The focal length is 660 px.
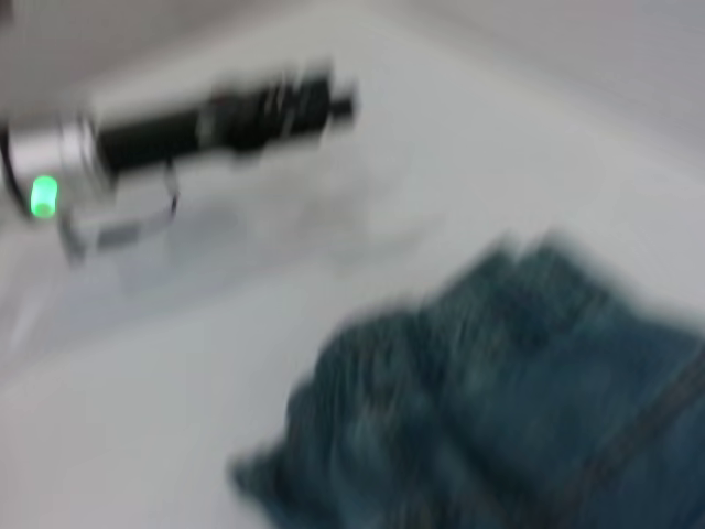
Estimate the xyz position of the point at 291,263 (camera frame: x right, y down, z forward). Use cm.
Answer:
(-5.1, -0.2, 49.4)

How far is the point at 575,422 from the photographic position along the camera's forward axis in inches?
13.47

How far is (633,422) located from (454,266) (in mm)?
165

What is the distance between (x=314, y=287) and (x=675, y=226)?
0.247 meters

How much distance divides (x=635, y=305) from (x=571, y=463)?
0.117 meters

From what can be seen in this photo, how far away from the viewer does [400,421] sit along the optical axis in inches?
14.12

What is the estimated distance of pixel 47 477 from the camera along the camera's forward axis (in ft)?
1.272

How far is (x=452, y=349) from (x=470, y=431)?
0.057m

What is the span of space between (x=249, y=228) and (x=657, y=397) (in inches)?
12.72

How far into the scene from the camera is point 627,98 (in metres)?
0.467

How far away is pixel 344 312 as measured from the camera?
0.447 metres

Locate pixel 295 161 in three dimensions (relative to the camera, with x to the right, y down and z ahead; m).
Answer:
(-0.058, -0.095, 0.602)

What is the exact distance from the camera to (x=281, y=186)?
575mm

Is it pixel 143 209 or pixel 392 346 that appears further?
pixel 143 209

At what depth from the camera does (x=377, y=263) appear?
18.80 inches

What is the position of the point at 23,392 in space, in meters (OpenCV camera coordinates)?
(-0.222, 0.084, 0.445)

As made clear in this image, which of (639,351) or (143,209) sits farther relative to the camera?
(143,209)

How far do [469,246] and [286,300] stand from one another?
135 mm

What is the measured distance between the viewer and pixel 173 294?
0.492 meters

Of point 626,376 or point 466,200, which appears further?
point 466,200

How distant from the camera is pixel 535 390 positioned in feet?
1.184
